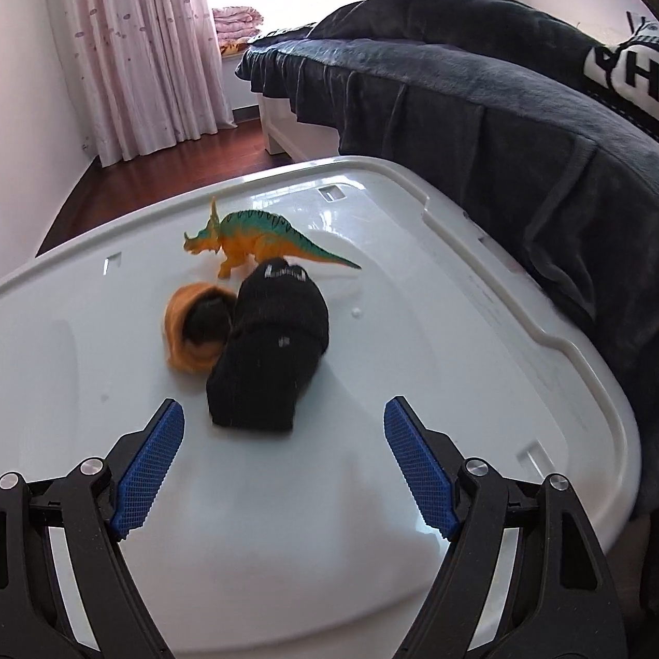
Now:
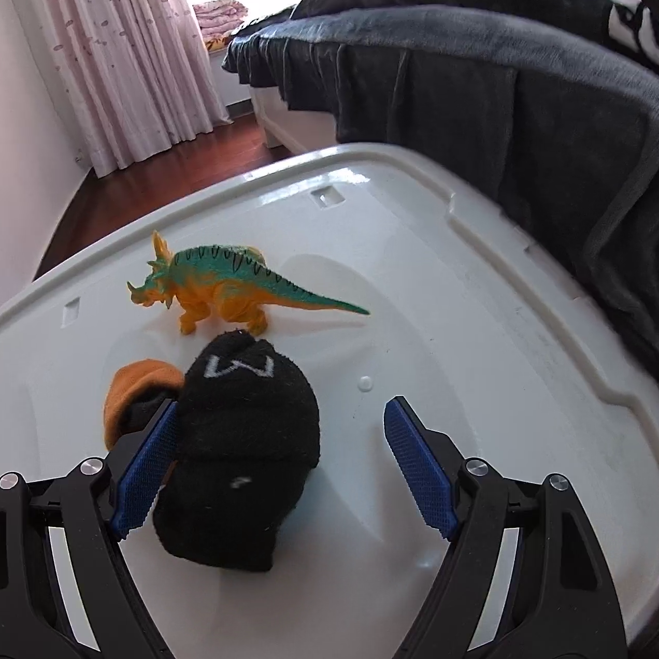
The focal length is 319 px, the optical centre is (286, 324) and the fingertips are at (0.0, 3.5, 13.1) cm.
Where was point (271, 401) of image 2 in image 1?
[306, 293]
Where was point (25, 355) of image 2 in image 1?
[62, 298]
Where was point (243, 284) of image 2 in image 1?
[277, 237]
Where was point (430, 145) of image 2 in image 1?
[415, 160]
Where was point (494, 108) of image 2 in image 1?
[465, 135]
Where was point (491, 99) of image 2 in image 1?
[463, 128]
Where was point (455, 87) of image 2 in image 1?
[438, 116]
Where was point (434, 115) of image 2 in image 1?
[421, 137]
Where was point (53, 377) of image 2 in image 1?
[95, 313]
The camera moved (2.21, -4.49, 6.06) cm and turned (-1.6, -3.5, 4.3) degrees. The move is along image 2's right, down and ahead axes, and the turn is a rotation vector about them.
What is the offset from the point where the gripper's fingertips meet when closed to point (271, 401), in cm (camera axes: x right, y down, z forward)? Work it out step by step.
In image 1: (306, 293)
Lens distortion: small
Corrected for the turn = (306, 293) rotated by (1.6, 3.5, -4.3) degrees = (323, 282)
Shift in y = 282 − 401 = -119 px
Pixels from centre = 282 − 324 = -42 px
Depth = (focal length × move down − pixels from centre × move ahead) ÷ shift = (319 × (-4.49) − (-42) × 6.06) ÷ (-119) = (-1432.31 − (-254.52)) ÷ (-119) = -1177.79 ÷ (-119) = 9.9 cm
Right of the camera = (x − centre x) × depth ÷ focal length = (271 − 286) × 9.9 ÷ 319 = -0.5 cm
Down from the camera = (y − centre y) × depth ÷ focal length = (401 − 324) × 9.9 ÷ 319 = 2.4 cm
Offset = (right, down, depth) − fingertips = (-0.5, 2.4, 9.9) − (0.0, 3.5, 13.1) = (-0.5, -1.1, -3.2) cm
Between the fingers? no
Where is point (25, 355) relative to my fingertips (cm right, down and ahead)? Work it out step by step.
In image 1: (62, 298)
Lens distortion: too large to triangulate
Depth by eye ≈ 20.6 cm
Right of the camera ≈ -22.5 cm
Down from the camera ≈ 2.6 cm
Offset = (right, down, depth) − fingertips = (-22.5, 2.6, 20.6) − (0.0, 3.5, 13.1) = (-22.5, -0.9, 7.5) cm
Between the fingers? no
